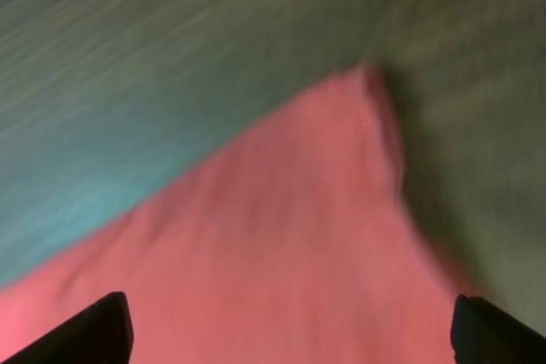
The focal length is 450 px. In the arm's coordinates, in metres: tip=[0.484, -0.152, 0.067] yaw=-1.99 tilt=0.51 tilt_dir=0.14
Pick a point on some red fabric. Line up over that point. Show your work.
Red fabric: at (268, 263)
Where the gripper would land: (360, 244)
Gap right in the image ≈ -0.038 m
Gap up in the image ≈ -0.010 m
Image right, in the arm's axes = (cos(yaw), sin(yaw)) = (cos(-1.99), sin(-1.99)) = (-0.407, -0.913)
Image up, in the arm's axes = (-sin(yaw), cos(yaw)) = (0.913, -0.407)
Move = gap right · image right + gap up · image up = -0.038 · (-0.407, -0.913) + (-0.010) · (0.913, -0.407) = (0.006, 0.039) m
Goal = tip + move = (0.484, -0.152) + (0.006, 0.039) = (0.490, -0.113) m
Length of the move = √(0.006² + 0.039²) = 0.039 m
Lined up to begin with (within 0.02 m)? 0.039 ≥ 0.02, so no
